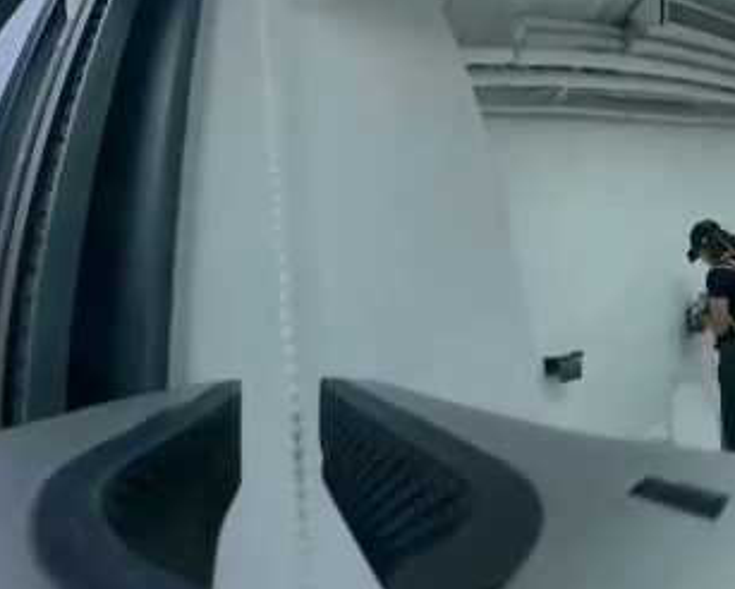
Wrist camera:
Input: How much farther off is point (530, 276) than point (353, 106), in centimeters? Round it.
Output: 175 cm.
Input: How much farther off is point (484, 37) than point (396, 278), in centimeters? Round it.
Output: 155 cm.
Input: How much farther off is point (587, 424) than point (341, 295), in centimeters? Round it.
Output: 171 cm.
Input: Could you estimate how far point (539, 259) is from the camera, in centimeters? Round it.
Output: 201 cm.
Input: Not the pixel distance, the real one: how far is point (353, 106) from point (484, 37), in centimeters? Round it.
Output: 217 cm.
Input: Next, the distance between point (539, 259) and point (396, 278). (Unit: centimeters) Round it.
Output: 202 cm.
